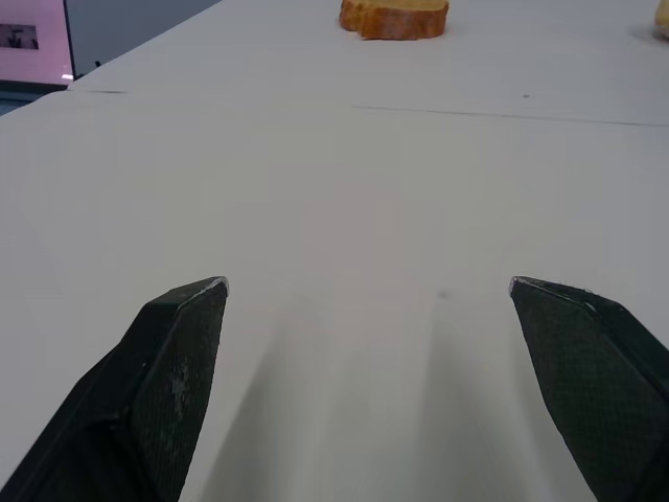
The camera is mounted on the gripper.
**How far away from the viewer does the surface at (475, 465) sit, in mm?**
101

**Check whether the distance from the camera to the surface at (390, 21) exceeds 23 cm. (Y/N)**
Y

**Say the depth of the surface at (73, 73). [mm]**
659

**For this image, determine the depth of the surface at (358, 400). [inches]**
4.6

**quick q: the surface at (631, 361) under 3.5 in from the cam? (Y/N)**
Y

